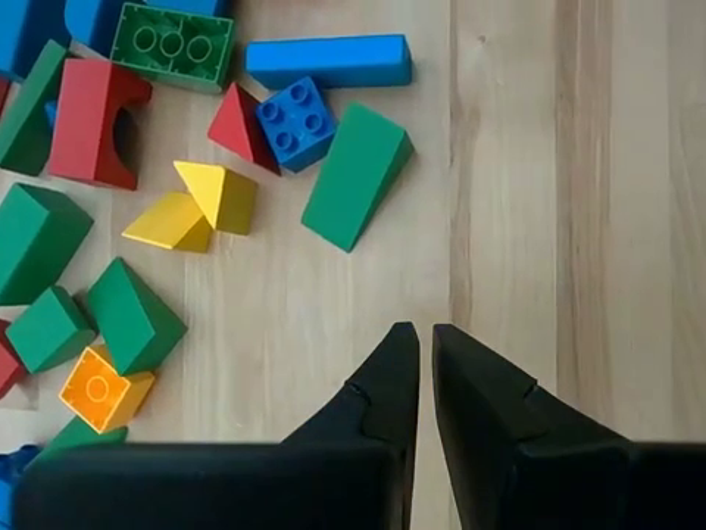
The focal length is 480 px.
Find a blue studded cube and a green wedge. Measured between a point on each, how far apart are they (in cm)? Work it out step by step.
Blue studded cube: at (293, 124), depth ~ 22.5 cm
Green wedge: at (358, 175), depth ~ 21.8 cm
Gap across the image ~ 4.0 cm
Depth gap = 22.5 - 21.8 = 0.7 cm
Distance = sqrt(gap across the image**2 + depth gap**2) = sqrt(4.0**2 + 0.7**2) = 4.1 cm
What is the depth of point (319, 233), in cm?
23.2
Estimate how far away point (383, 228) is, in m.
0.232
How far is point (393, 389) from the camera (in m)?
0.073
